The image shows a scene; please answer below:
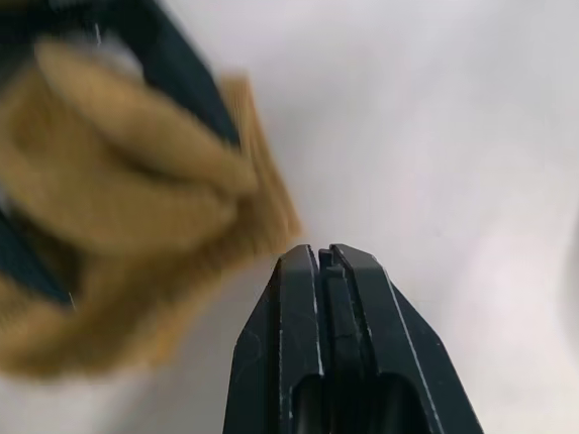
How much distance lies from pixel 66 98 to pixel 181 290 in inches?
2.28

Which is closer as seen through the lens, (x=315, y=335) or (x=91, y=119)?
(x=315, y=335)

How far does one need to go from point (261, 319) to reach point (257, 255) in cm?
5.2

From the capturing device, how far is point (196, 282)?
111 mm

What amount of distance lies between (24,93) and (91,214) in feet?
0.130

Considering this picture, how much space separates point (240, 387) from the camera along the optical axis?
0.056 meters

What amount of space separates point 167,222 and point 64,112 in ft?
0.133

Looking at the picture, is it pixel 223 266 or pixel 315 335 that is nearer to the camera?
pixel 315 335

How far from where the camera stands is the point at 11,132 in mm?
97

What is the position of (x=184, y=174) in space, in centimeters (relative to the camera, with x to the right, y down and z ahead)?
(-2.7, -1.1, 10.3)

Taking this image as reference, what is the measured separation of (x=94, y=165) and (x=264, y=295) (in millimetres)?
58

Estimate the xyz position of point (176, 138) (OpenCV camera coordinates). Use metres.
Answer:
(-0.029, -0.020, 0.100)

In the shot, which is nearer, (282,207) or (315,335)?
(315,335)

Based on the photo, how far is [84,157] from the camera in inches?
3.89

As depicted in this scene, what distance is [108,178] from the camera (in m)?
0.098

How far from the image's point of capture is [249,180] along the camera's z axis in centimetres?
11.6

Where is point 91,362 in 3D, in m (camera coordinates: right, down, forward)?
(-0.054, 0.040, 0.105)

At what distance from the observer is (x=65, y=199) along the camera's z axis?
0.093 meters

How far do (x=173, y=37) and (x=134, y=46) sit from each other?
0.50 inches

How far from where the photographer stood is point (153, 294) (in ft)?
0.354

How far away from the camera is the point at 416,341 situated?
63 mm
